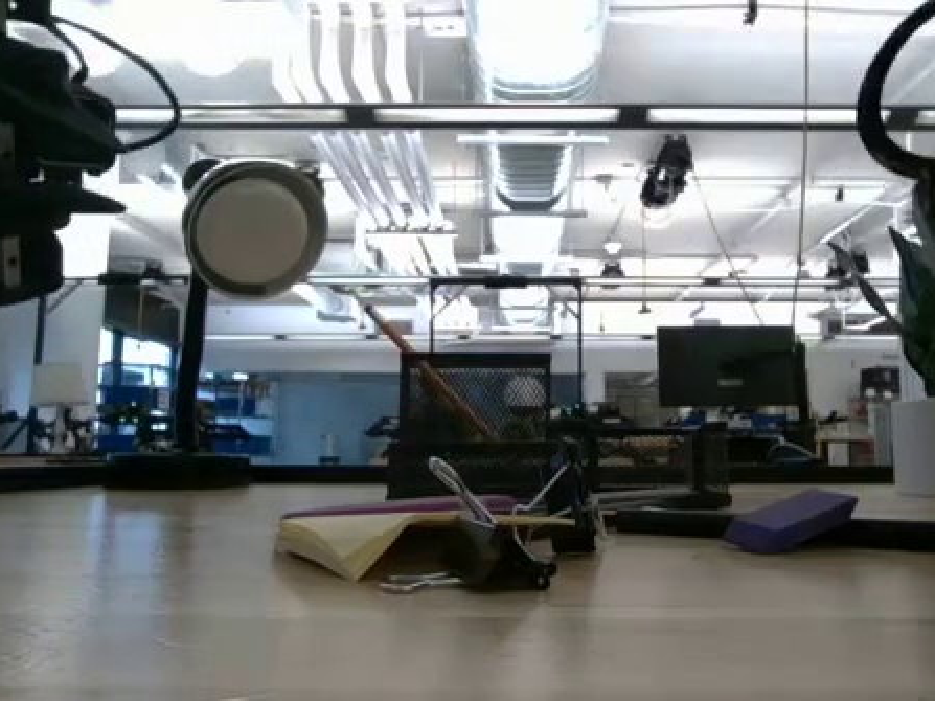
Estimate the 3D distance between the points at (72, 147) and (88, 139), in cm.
0.9
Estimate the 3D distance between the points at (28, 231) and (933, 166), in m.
0.44
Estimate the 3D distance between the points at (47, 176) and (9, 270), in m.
0.07
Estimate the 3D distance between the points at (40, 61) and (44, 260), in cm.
11.9
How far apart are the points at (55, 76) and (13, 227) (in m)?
0.09
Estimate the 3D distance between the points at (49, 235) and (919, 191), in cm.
45.7
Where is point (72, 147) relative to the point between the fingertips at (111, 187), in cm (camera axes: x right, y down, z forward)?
-1.3, -1.6, -1.2
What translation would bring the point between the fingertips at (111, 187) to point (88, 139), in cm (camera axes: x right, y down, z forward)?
-0.7, -2.2, -0.8
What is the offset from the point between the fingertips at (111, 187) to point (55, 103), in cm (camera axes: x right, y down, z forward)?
-3.3, -4.5, 0.6
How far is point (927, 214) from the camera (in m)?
0.23
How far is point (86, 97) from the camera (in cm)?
41.2
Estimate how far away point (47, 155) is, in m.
0.41
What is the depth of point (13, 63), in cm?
34.3
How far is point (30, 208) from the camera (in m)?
0.35
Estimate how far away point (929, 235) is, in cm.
23.1
